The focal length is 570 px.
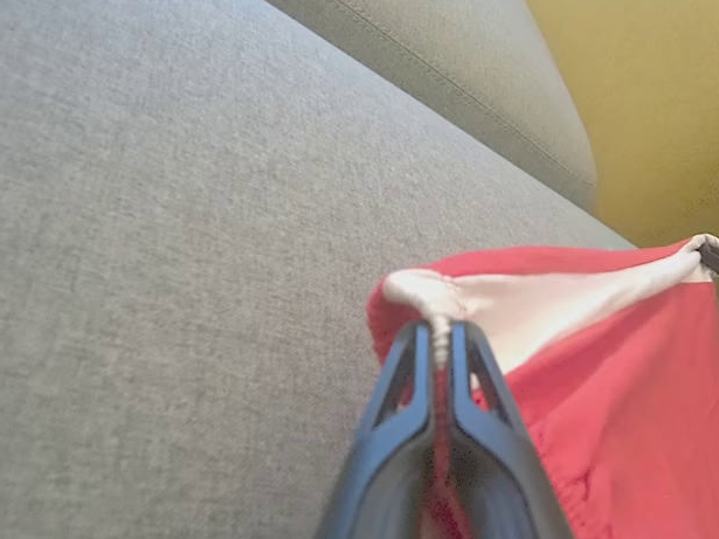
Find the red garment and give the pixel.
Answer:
(658, 450)

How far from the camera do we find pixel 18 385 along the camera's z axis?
0.105m

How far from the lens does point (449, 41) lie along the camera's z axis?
51.4 centimetres

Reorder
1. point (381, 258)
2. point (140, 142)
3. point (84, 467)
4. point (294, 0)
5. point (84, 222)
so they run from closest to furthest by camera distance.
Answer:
point (84, 467) → point (84, 222) → point (140, 142) → point (381, 258) → point (294, 0)

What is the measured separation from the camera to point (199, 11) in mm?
222

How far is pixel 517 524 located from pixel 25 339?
93 millimetres

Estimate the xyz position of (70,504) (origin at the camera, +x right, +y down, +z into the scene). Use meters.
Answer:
(-0.047, 0.039, 0.099)

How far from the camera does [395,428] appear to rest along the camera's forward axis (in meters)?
0.076

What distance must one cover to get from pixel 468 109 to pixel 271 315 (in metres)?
0.424

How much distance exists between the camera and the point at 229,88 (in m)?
0.199

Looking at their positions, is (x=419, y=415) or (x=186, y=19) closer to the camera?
(x=419, y=415)

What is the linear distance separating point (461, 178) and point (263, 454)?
0.606 ft

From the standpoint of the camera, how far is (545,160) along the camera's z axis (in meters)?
0.583

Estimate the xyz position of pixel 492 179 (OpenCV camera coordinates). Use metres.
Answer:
(0.072, -0.049, 0.304)

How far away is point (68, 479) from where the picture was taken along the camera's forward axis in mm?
101

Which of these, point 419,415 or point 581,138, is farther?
point 581,138

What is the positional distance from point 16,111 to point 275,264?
0.068 metres

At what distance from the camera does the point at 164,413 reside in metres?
0.117
